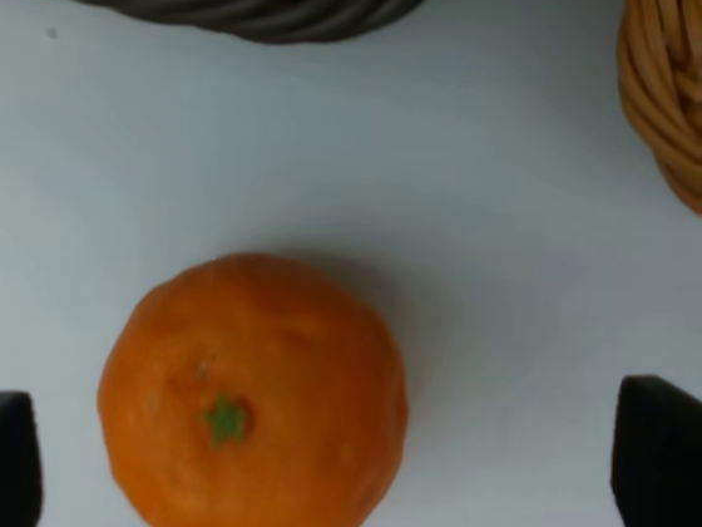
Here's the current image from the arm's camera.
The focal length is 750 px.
(1) Work out where to send the fingers, relative to themselves, to reach the tan basket @ [661, 28]. [cm] Tell me briefly.
Solution: 6.3 centimetres right, 5.5 centimetres up and 4.7 centimetres forward from the fingertips.
